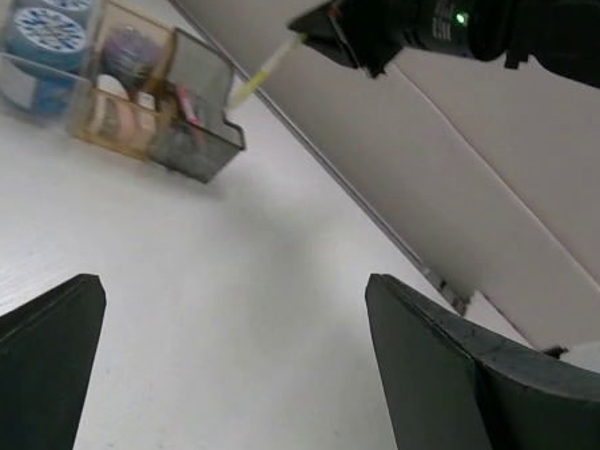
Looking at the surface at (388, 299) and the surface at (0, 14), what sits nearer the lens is the surface at (388, 299).
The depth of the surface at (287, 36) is 75.0 centimetres.
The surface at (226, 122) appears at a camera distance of 54.7 centimetres.
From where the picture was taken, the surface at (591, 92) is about 61.6 centimetres away.
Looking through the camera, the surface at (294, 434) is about 42.9 centimetres away.
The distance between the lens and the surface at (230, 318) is 46.0 centimetres.
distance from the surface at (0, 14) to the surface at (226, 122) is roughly 25.5 centimetres
